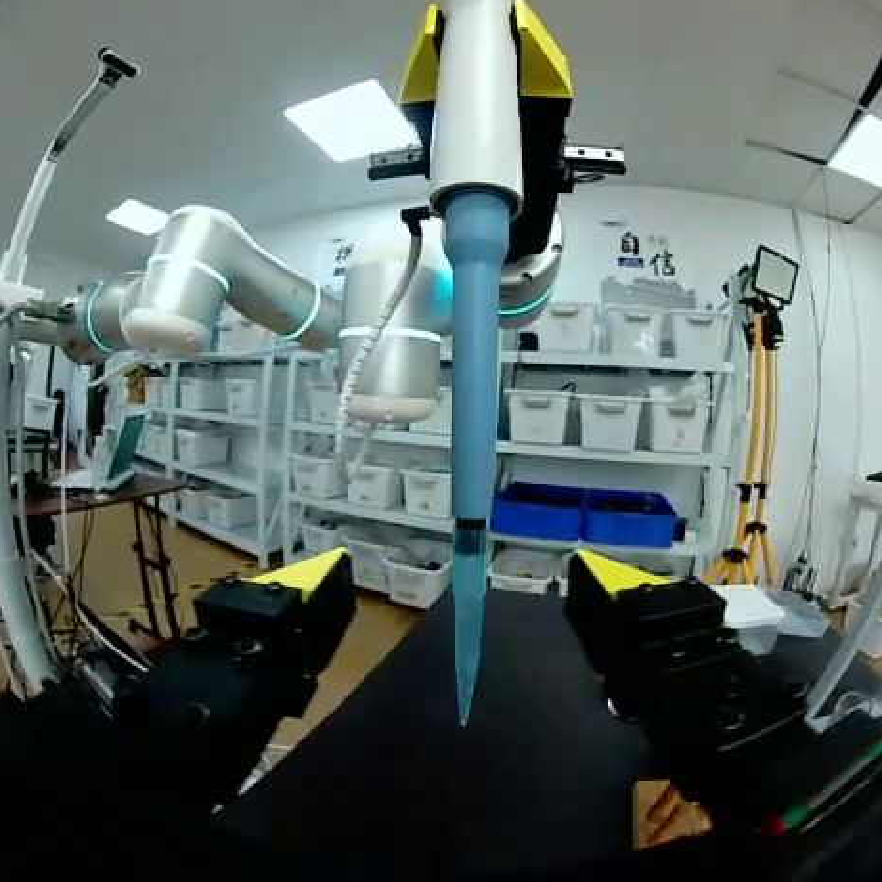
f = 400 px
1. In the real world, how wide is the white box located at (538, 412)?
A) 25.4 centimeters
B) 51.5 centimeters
A
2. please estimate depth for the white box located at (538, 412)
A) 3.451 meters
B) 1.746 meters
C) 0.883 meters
B
